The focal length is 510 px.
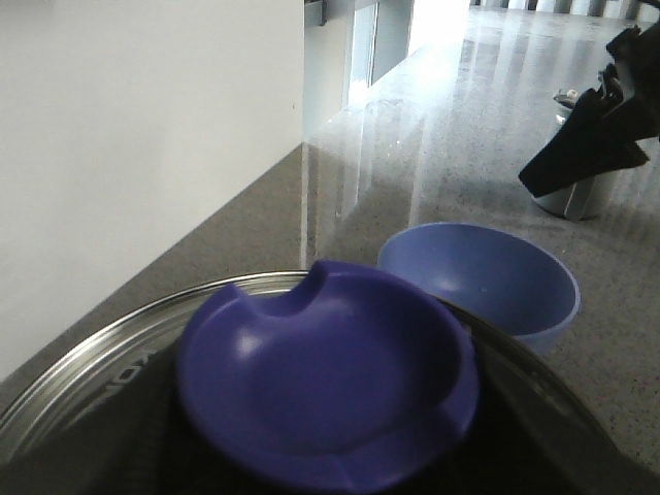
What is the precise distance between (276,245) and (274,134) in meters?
0.214

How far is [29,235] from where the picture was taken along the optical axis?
14.02 inches

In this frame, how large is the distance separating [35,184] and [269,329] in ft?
0.998

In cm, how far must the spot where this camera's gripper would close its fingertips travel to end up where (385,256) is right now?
30.7

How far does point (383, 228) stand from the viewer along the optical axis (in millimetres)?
568

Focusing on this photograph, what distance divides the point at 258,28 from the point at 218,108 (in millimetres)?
114

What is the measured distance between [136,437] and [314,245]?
447 mm

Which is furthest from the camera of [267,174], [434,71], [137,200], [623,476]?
[434,71]

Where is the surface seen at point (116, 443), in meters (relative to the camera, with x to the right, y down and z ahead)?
(-0.032, 0.032, 0.076)

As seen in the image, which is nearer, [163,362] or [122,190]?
[163,362]

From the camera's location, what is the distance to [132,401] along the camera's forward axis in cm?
8.3

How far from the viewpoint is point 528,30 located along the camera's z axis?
1662 mm

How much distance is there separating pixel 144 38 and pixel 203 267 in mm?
207

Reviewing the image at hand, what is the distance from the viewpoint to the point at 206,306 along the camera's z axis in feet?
0.375

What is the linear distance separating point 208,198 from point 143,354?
492 mm

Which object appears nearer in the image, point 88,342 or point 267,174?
point 88,342

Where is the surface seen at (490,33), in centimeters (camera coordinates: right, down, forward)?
(49.9, -60.5, 160.2)

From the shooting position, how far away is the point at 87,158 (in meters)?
0.388

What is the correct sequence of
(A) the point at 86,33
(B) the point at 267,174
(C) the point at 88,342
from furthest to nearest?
(B) the point at 267,174, (A) the point at 86,33, (C) the point at 88,342

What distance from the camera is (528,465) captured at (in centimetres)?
8.6

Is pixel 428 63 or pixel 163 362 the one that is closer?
pixel 163 362

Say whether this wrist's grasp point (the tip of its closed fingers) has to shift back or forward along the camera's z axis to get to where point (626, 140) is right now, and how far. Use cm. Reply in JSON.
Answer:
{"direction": "forward", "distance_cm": 19.6}

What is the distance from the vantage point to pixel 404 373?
0.112 metres

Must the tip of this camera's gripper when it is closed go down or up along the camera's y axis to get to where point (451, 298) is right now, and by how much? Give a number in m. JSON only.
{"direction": "down", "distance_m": 0.029}

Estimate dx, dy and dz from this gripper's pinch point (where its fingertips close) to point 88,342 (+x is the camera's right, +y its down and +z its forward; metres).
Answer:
(-0.078, 0.005, 0.050)

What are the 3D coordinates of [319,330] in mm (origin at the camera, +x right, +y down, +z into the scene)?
(-3, 24, 120)

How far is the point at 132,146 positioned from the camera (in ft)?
1.414
